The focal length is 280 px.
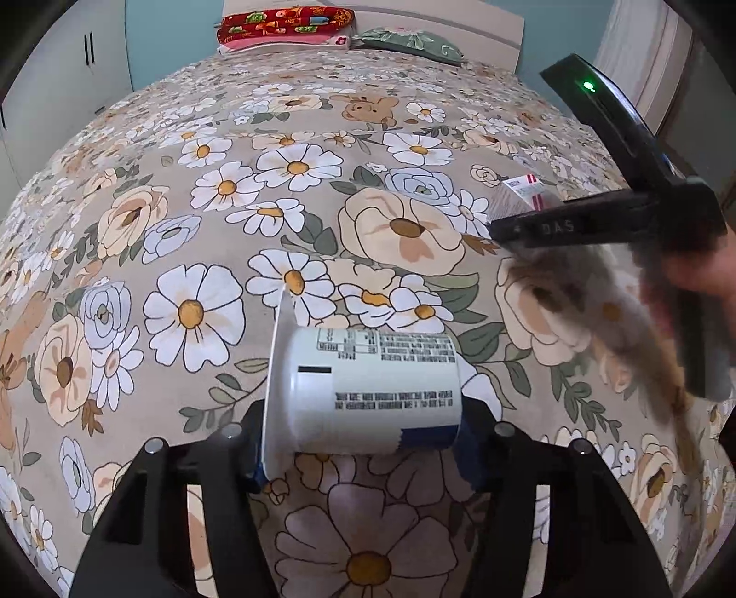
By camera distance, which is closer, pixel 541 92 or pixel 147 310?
pixel 147 310

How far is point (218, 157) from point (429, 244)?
0.720 ft

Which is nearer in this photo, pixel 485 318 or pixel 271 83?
pixel 485 318

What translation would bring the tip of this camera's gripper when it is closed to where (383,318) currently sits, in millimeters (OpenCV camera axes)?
(7, -29, 18)

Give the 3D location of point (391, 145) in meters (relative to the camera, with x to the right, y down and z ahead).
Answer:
(0.021, -0.171, 0.265)

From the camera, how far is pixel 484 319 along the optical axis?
15.8 centimetres

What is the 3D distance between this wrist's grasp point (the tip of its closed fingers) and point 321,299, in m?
0.05

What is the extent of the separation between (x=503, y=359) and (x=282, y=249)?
0.14 meters

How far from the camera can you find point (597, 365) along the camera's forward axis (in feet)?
0.49

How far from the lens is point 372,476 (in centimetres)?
10.9

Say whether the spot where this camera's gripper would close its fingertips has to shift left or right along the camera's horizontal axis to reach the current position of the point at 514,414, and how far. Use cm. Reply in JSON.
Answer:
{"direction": "right", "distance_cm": 7.6}

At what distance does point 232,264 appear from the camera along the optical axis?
15.2 centimetres

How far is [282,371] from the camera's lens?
7.9 cm

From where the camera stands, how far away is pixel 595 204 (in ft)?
0.31

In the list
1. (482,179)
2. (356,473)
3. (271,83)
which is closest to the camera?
(356,473)

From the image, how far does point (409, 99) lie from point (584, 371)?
0.48 metres

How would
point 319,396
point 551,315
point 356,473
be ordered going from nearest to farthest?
1. point 319,396
2. point 356,473
3. point 551,315

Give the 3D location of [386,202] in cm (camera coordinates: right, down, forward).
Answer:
(1.1, -7.9, 20.5)

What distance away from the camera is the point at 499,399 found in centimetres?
13.2

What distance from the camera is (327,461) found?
11.0 cm

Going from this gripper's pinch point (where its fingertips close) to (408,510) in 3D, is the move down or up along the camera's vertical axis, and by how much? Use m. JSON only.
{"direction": "down", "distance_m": 0.056}

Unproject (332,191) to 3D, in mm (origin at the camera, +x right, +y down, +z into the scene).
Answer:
(-30, -88, 202)

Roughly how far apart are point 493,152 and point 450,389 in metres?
0.34

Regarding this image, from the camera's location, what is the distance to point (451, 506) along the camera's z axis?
0.10m

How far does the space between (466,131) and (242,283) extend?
0.37 metres

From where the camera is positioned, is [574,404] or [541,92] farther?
[541,92]

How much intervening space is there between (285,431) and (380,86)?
1.981 feet
